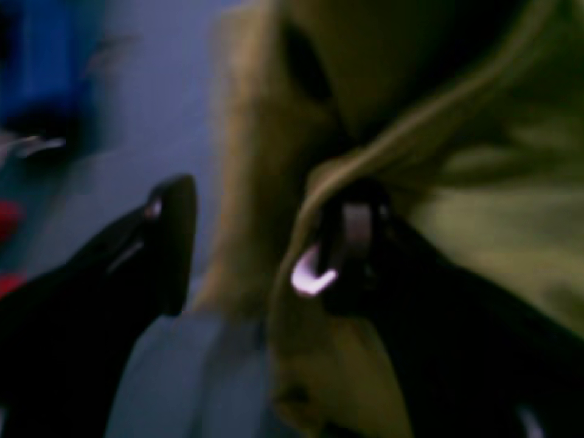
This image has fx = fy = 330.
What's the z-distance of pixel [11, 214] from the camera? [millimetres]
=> 291mm, roughly.
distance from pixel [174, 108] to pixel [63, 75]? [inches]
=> Somewhere around 4.1in.
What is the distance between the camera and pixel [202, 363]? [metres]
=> Roughly 0.214m from the viewpoint.
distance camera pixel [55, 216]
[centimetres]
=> Around 27.3cm.
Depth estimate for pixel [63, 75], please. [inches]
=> Approximately 9.6in.
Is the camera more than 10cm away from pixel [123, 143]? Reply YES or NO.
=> YES
